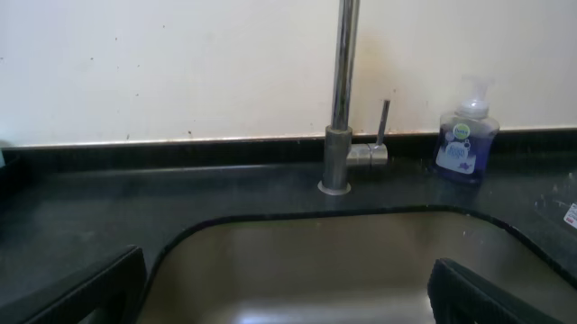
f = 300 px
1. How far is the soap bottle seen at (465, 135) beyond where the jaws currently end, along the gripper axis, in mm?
349
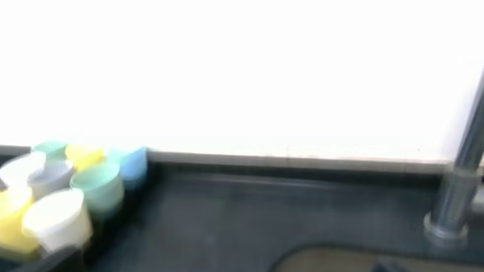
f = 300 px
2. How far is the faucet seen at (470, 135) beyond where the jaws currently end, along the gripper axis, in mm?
241
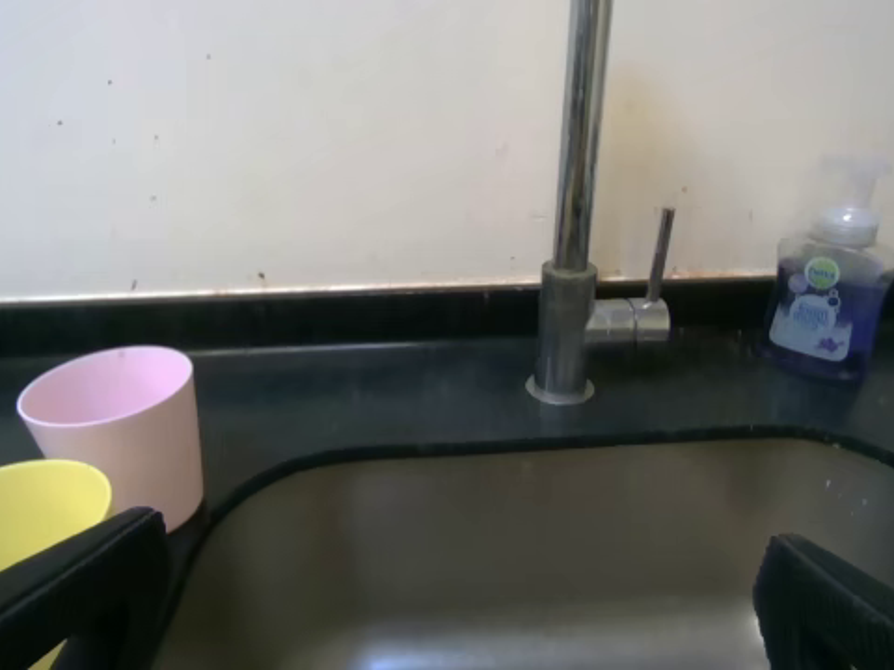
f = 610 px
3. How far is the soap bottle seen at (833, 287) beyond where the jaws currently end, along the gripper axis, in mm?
346
